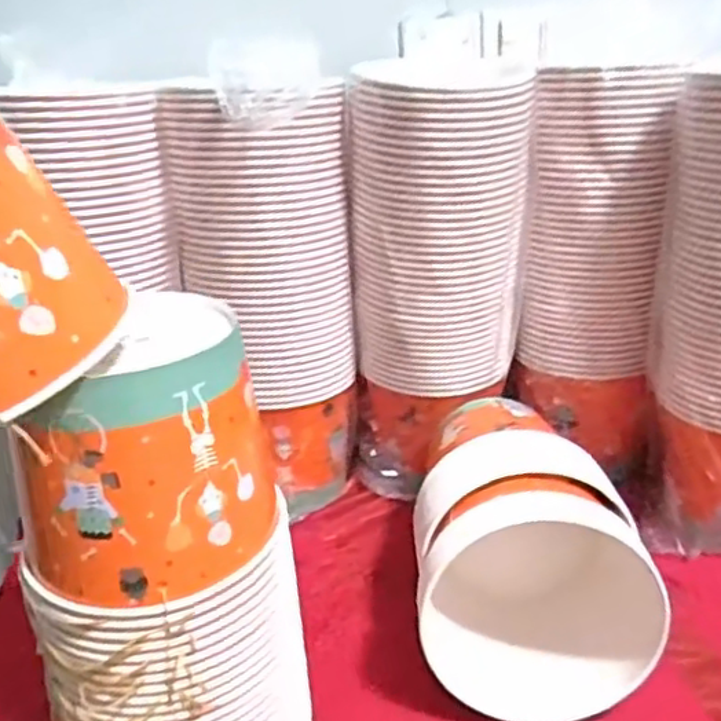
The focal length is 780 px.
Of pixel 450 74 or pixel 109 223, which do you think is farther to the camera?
pixel 450 74

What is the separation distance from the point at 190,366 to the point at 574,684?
351mm

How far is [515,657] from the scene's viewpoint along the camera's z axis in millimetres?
568

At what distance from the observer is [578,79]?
0.707 m

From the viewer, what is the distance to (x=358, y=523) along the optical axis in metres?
0.830

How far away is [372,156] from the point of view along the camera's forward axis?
2.337 feet

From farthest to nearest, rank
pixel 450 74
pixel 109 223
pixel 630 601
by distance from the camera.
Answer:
pixel 450 74 → pixel 109 223 → pixel 630 601

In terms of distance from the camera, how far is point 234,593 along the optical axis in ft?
1.529

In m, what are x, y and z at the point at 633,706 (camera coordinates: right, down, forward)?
(0.201, 0.254, 0.564)

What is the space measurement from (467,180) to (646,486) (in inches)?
15.66

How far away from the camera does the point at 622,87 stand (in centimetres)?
69.9

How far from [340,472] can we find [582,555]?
30.6 cm

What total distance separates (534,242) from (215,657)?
1.618ft

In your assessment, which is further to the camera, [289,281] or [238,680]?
[289,281]

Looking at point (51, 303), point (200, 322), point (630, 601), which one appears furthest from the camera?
point (630, 601)

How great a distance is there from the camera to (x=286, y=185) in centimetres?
73.6

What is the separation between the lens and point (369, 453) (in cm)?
85.6

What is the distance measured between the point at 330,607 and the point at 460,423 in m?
0.207

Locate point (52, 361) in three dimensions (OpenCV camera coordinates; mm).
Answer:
(-147, 1, 380)

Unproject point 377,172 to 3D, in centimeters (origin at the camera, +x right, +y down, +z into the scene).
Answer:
(1.6, -17.1, 71.8)

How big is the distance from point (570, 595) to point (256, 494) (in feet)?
0.959

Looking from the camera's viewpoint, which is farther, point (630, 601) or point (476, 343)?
point (476, 343)

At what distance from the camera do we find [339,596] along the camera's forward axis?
2.377ft
